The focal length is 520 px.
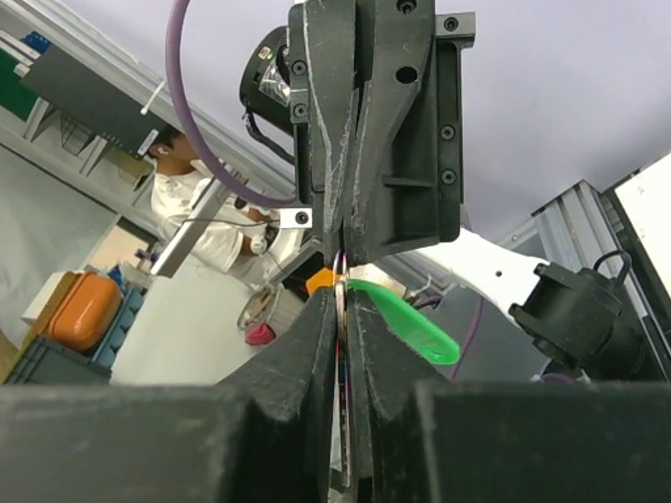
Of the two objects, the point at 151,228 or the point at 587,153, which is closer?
the point at 587,153

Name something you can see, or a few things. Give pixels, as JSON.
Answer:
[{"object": "green-headed key", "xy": [409, 326]}, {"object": "keyring", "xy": [341, 295]}]

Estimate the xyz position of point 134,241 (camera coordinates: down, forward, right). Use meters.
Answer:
(-0.058, 3.009, -1.160)

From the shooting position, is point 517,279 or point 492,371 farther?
point 492,371

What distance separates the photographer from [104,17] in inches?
24.97

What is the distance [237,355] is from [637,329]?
2419 millimetres

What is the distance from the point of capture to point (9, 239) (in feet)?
8.43

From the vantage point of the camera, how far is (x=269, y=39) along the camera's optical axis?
294 millimetres

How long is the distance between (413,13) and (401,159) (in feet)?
0.18

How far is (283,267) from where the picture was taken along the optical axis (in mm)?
1493

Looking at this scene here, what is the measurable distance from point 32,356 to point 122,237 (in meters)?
1.06

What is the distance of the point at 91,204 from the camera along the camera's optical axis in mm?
2970

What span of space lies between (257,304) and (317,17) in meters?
2.75

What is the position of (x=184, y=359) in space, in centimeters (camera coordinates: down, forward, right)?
(52.5, 254.6, -73.5)

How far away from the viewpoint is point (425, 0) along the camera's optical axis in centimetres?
19.2

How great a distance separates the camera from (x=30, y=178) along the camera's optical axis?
281.8 cm

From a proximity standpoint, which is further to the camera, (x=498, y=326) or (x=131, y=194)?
(x=131, y=194)

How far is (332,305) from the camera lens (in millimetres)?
129
